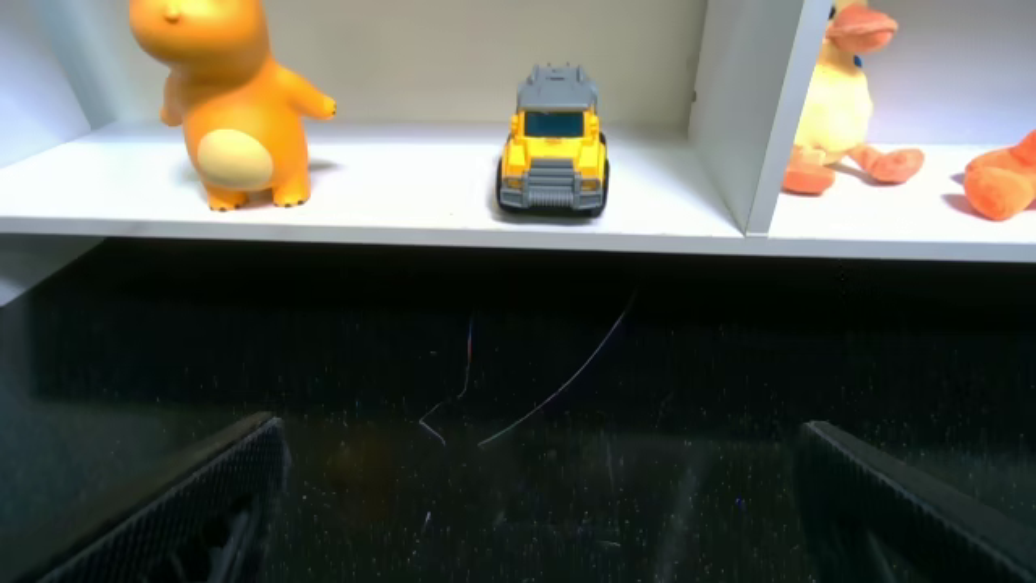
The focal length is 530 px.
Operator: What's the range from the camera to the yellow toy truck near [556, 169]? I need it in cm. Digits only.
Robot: 28.0
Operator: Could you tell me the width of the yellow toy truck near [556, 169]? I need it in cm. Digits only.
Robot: 5.5
